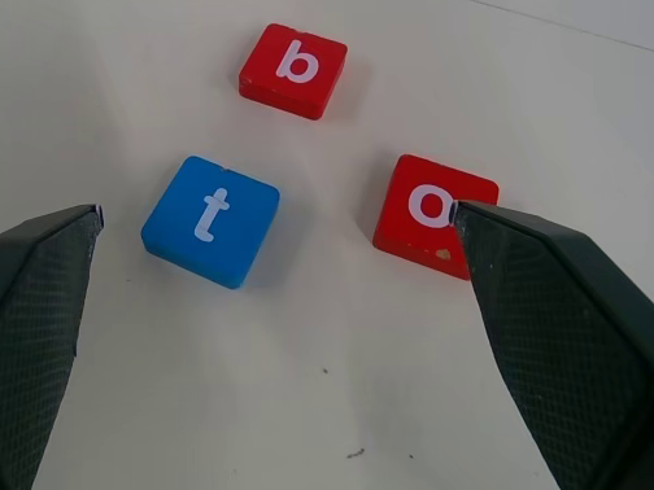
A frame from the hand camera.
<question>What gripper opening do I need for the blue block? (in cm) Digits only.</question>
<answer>3.1</answer>
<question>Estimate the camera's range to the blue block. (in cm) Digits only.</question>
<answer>14.3</answer>
